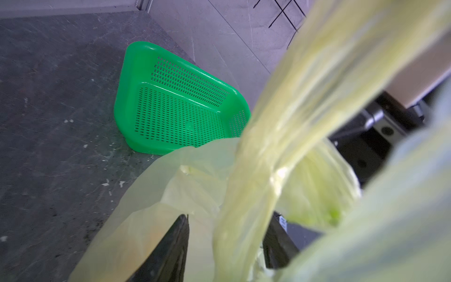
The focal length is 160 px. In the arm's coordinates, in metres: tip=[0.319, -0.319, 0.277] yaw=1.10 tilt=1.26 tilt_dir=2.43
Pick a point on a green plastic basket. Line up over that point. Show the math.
Green plastic basket: pixel (177, 109)
Spot straight below the gripper: (129, 258)
Offset right in the image ≈ 0.008 m
Offset up in the image ≈ 0.330 m
Image right, in the arm's axes = (cos(yaw), sin(yaw)) = (cos(1.10), sin(1.10)) = (0.454, 0.891)
Image up, in the arm's axes = (-sin(yaw), cos(yaw)) = (-0.891, 0.454)
Move = offset right × image right + offset up × image up = 0.008 × (0.454, 0.891) + 0.330 × (-0.891, 0.454) = (-0.290, 0.157) m
Target = tip + move = (0.319, -0.319) + (-0.290, 0.157) = (0.029, -0.162) m
Length of the move = √((-0.290)² + 0.157²) = 0.330 m
Lined up before moving (within 0.02 m)? 0.330 ≥ 0.02, so no
